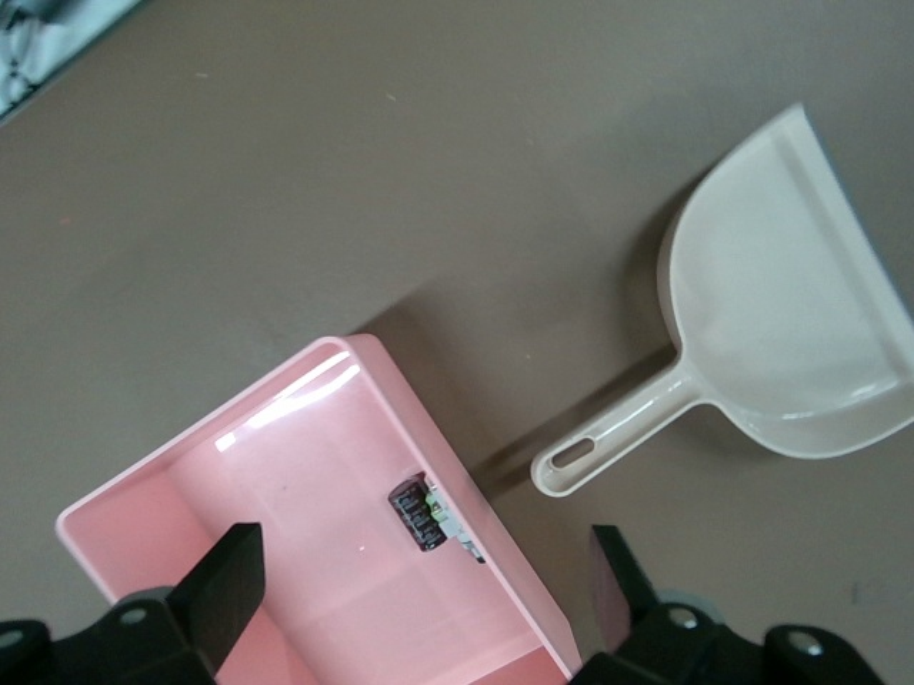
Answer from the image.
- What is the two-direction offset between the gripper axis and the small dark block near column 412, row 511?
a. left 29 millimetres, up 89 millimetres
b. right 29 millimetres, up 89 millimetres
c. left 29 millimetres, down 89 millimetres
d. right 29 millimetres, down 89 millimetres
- c
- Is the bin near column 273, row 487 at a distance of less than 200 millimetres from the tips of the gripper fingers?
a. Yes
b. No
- b
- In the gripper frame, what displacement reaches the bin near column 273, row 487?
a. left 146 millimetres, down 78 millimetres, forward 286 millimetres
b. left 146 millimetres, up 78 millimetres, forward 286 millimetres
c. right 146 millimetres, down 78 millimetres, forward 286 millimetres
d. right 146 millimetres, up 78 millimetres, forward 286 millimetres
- a
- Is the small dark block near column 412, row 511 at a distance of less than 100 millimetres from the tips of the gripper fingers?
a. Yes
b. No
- b
